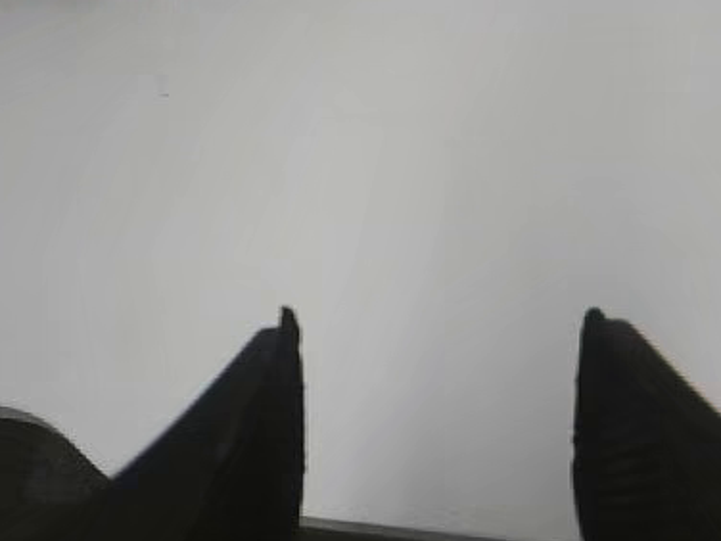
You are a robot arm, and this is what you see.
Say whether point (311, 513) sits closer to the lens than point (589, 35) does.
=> yes
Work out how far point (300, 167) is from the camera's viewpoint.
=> I'd say 39.7 centimeters.
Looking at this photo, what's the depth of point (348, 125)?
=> Close to 40.6 centimeters.
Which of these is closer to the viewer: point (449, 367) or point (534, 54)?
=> Looks like point (449, 367).
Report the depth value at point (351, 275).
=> Somewhere near 37.3 centimeters.
